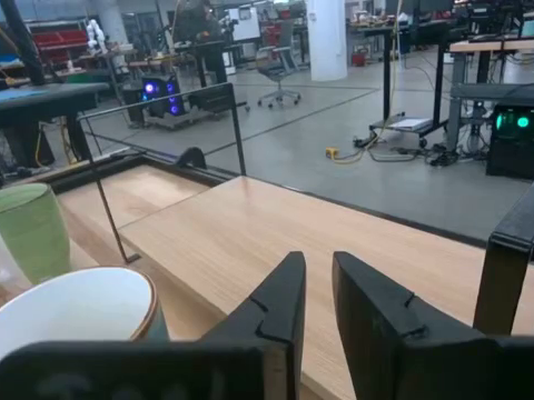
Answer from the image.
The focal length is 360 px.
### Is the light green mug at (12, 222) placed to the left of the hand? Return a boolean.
True

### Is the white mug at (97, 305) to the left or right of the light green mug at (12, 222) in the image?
Right.

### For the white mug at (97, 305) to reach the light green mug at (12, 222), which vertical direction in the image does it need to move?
Up.

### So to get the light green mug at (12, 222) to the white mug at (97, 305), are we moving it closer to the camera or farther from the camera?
Closer.

